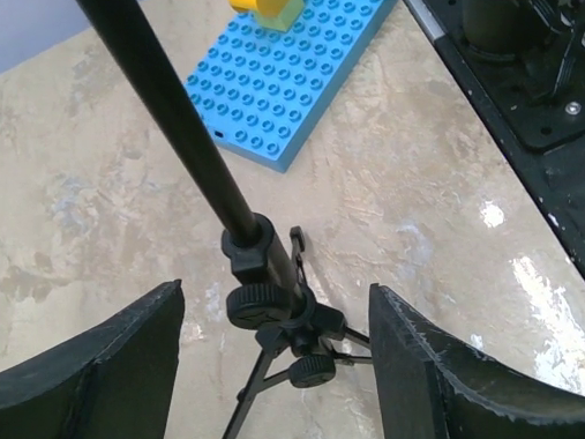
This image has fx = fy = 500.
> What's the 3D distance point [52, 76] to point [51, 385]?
21.4 inches
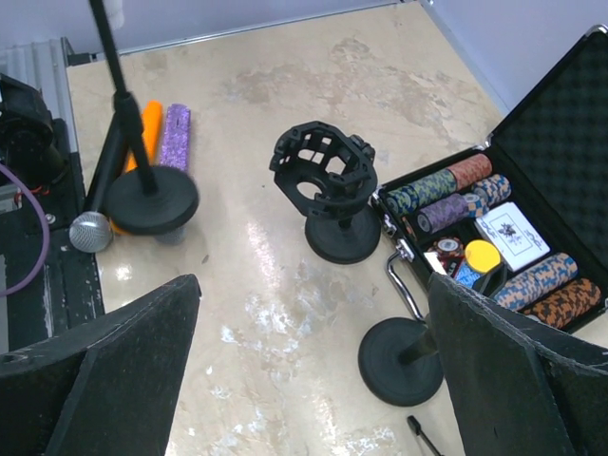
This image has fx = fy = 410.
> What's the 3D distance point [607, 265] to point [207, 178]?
23.1 inches
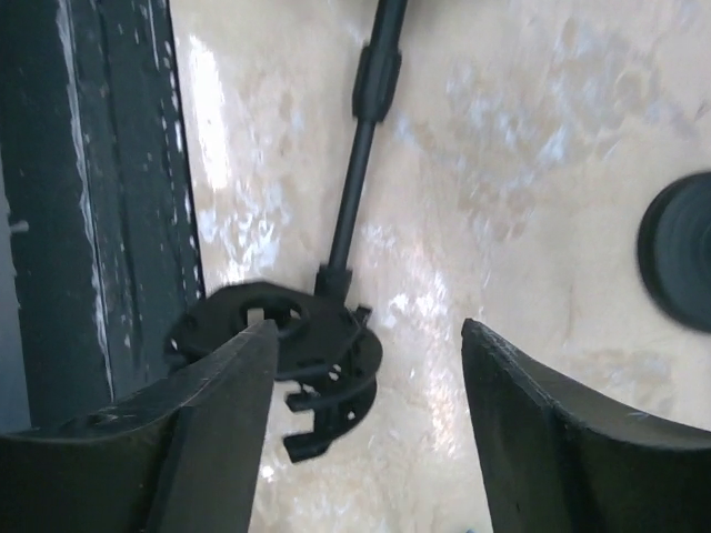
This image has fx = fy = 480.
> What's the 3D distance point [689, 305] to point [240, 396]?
12.0 inches
